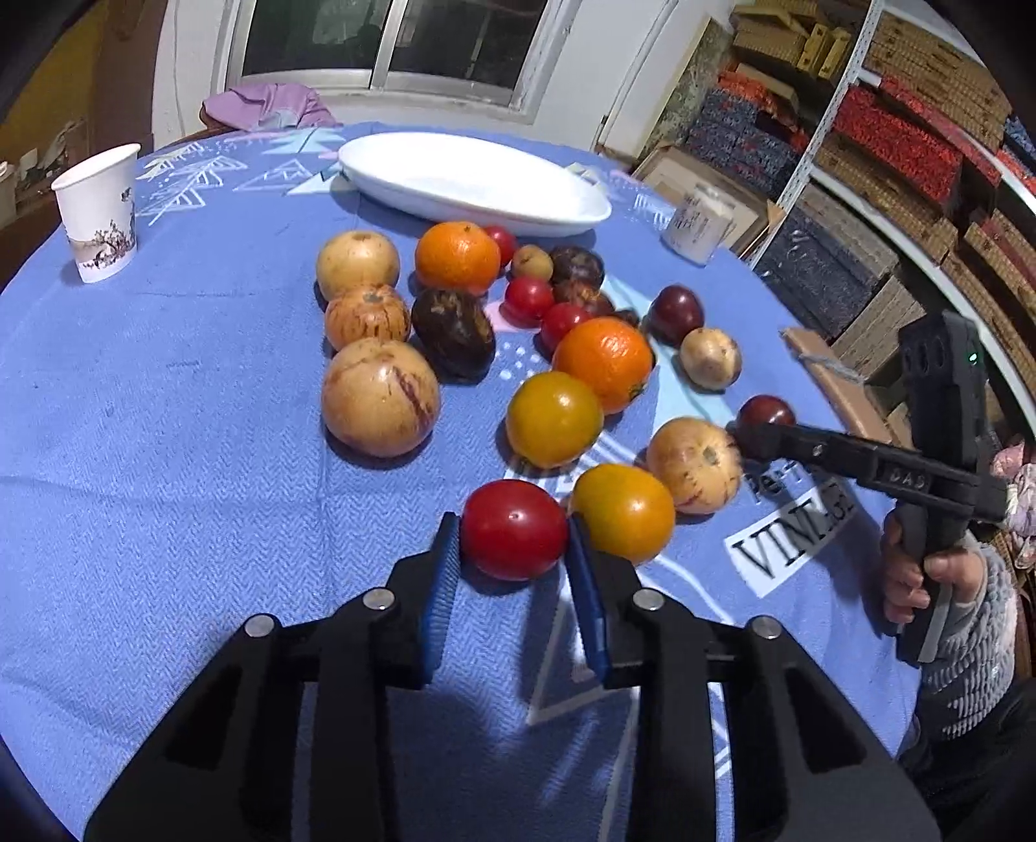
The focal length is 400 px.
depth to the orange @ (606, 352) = 162 millimeters
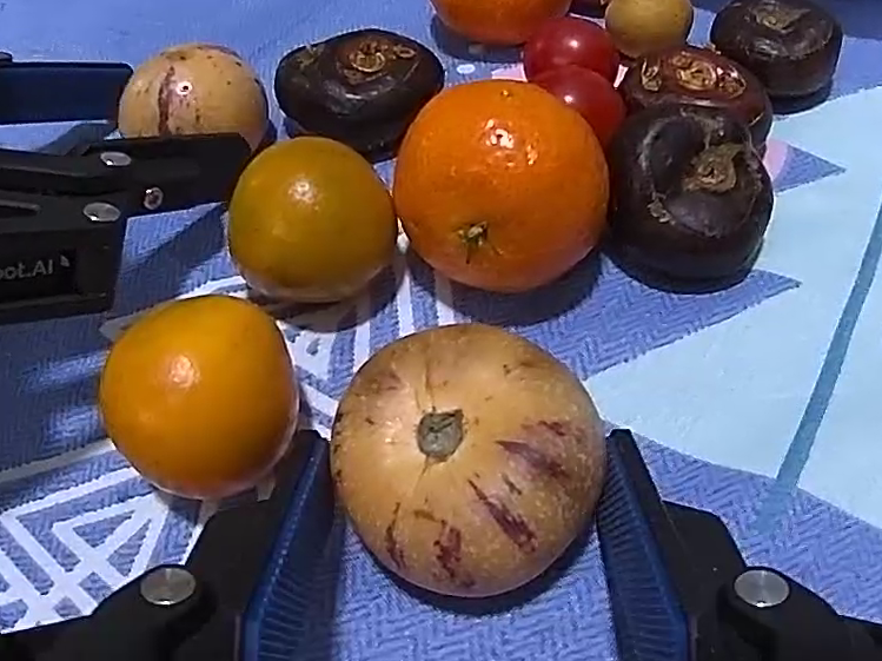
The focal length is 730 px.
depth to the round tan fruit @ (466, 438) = 107 millimeters
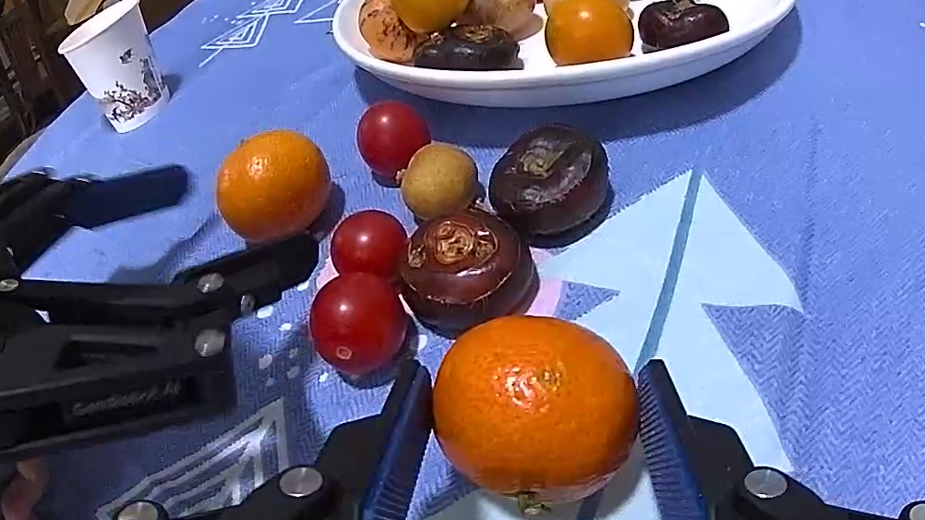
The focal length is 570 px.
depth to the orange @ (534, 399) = 105 millimeters
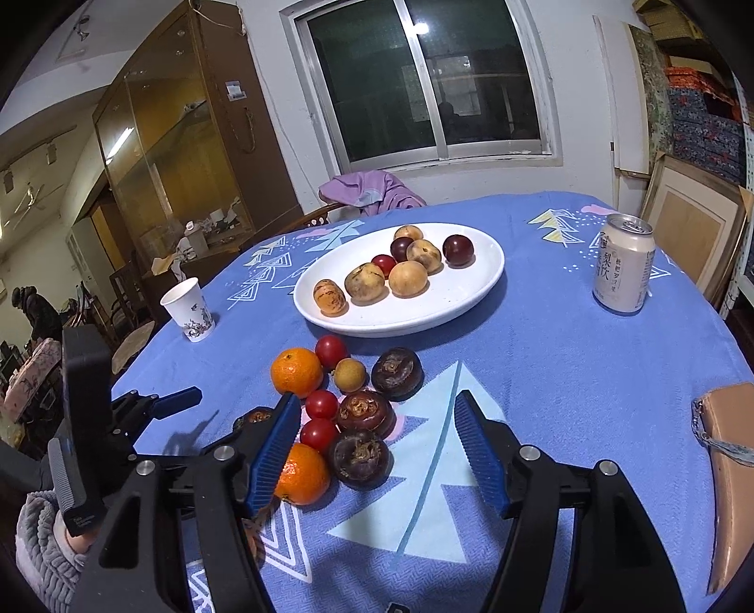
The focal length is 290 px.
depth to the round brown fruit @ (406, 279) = 315 millimeters
